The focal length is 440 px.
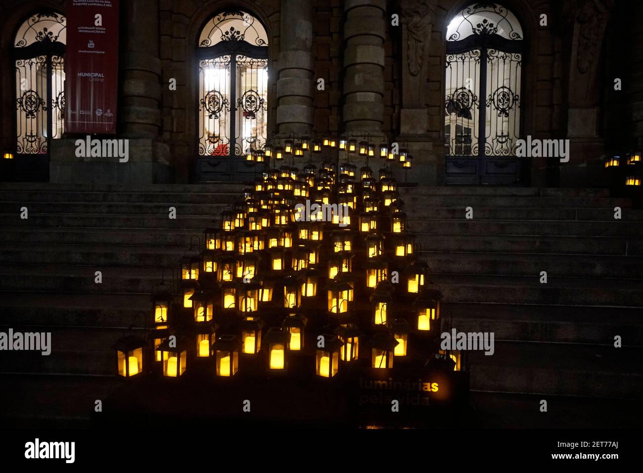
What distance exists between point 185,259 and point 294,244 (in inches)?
48.5

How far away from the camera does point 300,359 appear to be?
128 inches

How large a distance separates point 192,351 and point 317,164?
25.7 ft

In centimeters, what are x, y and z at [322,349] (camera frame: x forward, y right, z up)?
(298, 1, -76)

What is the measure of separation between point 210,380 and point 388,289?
1588mm

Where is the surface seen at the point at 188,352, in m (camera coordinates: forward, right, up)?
(3.32, -1.01, -0.88)

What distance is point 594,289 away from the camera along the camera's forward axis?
4.90 meters

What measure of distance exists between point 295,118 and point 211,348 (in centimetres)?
865

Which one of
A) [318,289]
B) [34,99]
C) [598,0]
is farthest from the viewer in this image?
[34,99]

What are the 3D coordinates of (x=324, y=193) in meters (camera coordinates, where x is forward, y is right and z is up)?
(6.48, 0.04, 0.63)

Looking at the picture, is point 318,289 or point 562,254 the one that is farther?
point 562,254

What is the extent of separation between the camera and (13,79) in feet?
42.7

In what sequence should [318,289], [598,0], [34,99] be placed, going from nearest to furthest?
1. [318,289]
2. [598,0]
3. [34,99]

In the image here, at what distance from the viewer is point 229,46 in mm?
12938

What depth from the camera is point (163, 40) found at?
1251 centimetres

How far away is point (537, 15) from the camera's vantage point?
1193 cm

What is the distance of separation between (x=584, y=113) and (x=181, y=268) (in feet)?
36.0

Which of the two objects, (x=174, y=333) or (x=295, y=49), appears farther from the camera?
(x=295, y=49)

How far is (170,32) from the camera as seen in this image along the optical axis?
41.4ft

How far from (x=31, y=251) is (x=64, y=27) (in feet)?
32.9

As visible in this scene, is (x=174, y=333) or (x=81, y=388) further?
(x=81, y=388)

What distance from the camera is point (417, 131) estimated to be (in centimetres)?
1140

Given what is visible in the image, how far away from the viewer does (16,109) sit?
13070 mm
